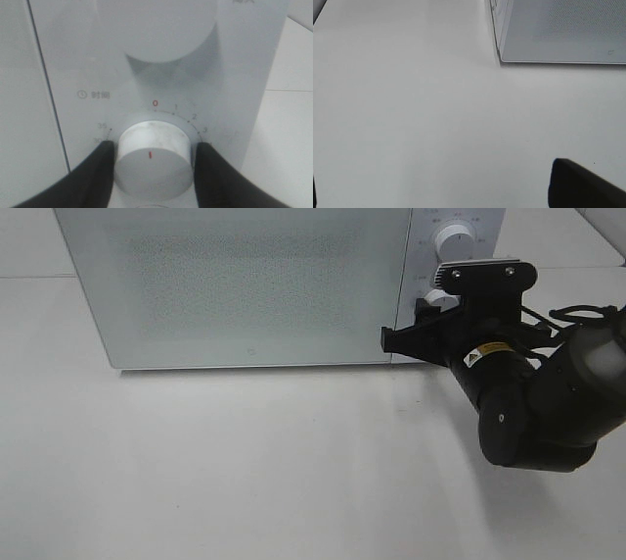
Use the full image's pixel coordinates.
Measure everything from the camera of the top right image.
| remaining stroke from fingertips to the microwave located at x=566, y=21 | 353 millimeters |
| L/R of the microwave located at x=566, y=21 w.r.t. gripper | right |
| vertical error from the tool axis to the microwave located at x=566, y=21, wrist view | 29 millimeters up |
